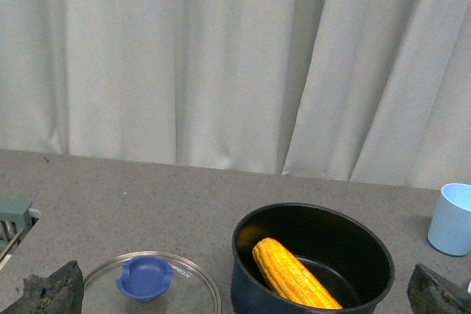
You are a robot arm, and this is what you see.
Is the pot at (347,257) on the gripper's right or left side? right
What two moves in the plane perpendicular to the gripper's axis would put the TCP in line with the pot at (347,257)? right: 0.162 meters, down: 0.226 meters
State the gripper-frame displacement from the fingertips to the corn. right: 0.077 meters, down: 0.206 meters, forward: 0.240 meters
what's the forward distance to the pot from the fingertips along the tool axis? about 0.299 meters
